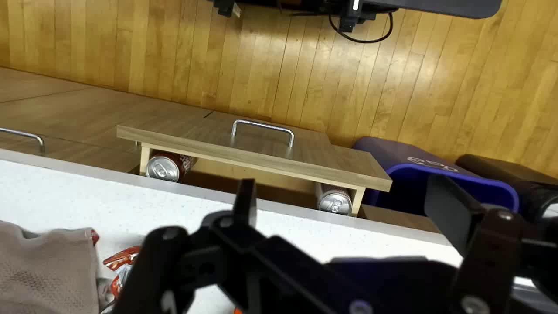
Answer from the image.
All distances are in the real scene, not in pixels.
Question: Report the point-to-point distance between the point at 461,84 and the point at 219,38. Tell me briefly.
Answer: Best guess: 0.94 m.

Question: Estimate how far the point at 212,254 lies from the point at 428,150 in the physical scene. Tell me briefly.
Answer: Around 1.35 m, point to point.

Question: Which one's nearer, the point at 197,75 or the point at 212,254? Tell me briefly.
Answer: Should be the point at 212,254.

